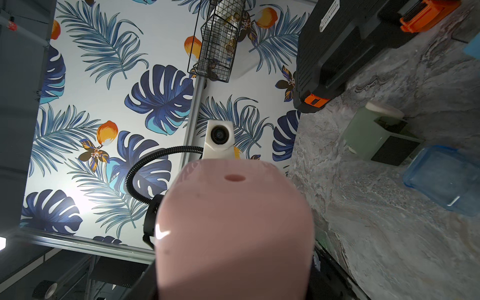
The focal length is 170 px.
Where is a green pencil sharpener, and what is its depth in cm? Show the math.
Location: (379, 139)
Edges: (360, 156), (402, 112)
Span in the image = sqrt((402 - 360)^2 + (156 - 112)^2) = 61 px
Real span: about 8.7 cm
Distance = focal length * real span / span in the image = 170 * 8.7 / 61 = 24.2 cm
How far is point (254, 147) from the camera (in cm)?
69.7
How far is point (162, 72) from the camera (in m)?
0.646
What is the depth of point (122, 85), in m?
0.645
